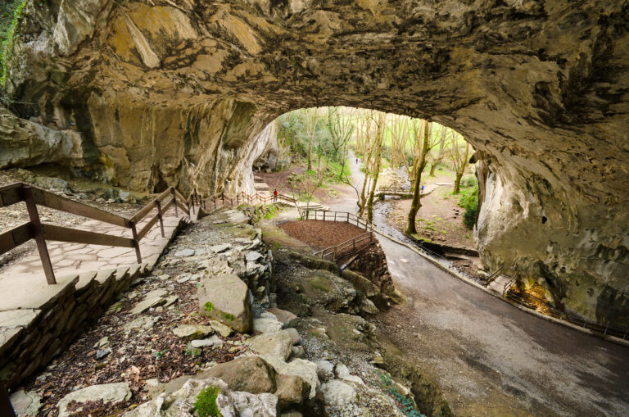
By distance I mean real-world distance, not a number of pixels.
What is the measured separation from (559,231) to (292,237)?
10.4m

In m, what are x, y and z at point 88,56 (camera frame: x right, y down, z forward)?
(-5.67, -3.81, 6.27)

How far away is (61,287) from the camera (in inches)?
92.1

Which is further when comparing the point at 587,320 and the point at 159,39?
the point at 587,320

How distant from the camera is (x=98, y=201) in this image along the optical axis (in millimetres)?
7316

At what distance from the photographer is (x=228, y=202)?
45.8ft

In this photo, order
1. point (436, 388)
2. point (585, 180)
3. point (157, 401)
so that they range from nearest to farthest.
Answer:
1. point (157, 401)
2. point (436, 388)
3. point (585, 180)

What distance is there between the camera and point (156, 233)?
5.19 m

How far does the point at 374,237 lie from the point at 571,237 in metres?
6.98

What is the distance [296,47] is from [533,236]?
11.5 m

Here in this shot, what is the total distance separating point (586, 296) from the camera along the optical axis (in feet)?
29.3

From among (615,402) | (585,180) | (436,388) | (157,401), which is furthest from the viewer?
(585,180)

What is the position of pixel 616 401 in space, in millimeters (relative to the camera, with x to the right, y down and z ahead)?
(7606, 4851, 6281)

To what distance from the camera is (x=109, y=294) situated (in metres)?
3.01

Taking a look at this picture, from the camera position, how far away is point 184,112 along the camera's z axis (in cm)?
927

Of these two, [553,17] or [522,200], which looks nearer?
[553,17]

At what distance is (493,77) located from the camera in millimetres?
5152

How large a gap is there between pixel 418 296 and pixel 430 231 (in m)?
8.40

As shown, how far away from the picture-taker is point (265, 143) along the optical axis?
2289 centimetres

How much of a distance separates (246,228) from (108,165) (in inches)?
238

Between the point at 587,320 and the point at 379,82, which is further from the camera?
the point at 587,320

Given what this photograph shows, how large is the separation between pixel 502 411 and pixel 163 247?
828 cm

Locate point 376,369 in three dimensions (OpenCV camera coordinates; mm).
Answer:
(994, 2581, 4008)
